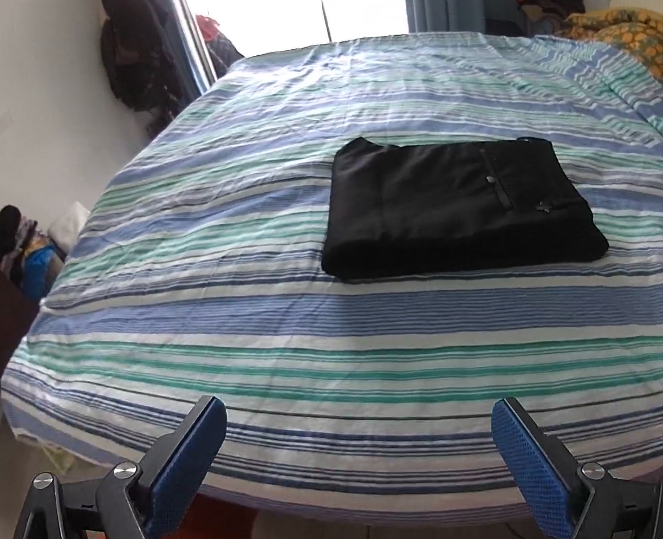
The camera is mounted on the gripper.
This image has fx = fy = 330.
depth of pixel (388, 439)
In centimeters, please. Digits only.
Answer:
23.7
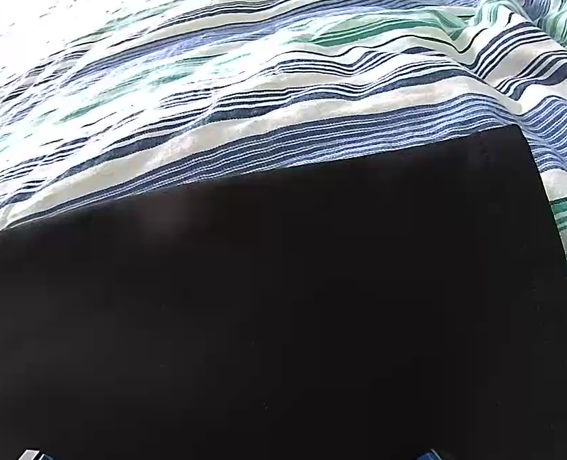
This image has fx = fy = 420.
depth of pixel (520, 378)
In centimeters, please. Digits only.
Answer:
9.8
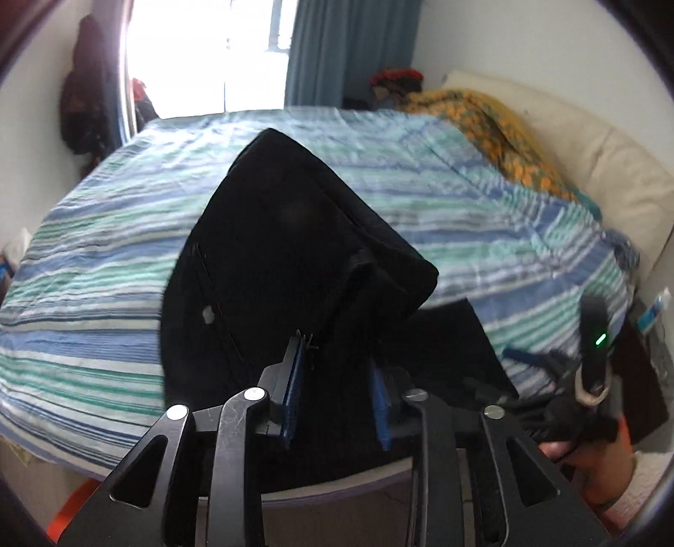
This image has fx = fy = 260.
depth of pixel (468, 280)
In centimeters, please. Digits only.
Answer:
42.0
